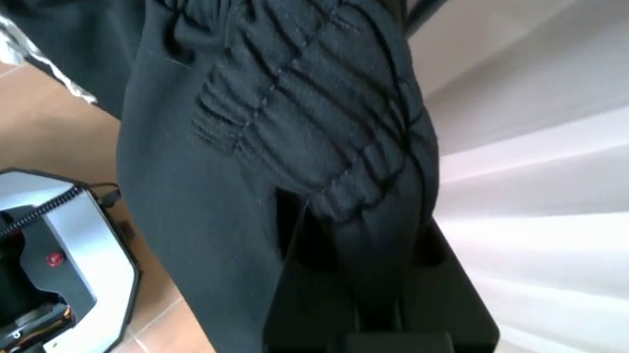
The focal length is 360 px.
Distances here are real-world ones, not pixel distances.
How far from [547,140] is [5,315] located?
1147 mm

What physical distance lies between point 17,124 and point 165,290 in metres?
0.683

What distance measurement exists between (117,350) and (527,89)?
1.219 metres

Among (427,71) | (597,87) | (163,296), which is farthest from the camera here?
(163,296)

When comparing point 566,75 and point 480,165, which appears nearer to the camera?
point 566,75

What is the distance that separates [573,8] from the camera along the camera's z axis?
0.395 metres

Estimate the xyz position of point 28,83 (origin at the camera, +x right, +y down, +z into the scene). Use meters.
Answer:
(-0.898, -0.293, 1.150)

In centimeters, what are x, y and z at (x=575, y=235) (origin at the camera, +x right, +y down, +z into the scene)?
(47.3, 10.8, 63.0)

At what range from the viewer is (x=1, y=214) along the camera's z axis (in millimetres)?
840

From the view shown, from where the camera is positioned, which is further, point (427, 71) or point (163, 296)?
point (163, 296)

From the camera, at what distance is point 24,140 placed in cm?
112.6

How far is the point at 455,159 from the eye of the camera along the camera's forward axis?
2.664 feet

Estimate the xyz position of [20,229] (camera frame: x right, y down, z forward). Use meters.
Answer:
(-0.672, 0.120, 0.844)

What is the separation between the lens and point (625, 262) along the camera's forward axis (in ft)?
1.847

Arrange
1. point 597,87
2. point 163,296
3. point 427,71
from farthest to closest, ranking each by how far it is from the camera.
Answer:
point 163,296, point 427,71, point 597,87

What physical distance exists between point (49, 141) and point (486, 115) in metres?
1.245

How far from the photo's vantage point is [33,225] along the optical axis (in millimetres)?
848

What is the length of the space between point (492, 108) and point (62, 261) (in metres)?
0.970

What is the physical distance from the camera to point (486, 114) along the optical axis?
641 mm

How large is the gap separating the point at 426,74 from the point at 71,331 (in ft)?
3.093

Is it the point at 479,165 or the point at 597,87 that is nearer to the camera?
the point at 597,87

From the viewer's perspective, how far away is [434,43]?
640 millimetres

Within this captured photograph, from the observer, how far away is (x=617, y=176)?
1.607ft
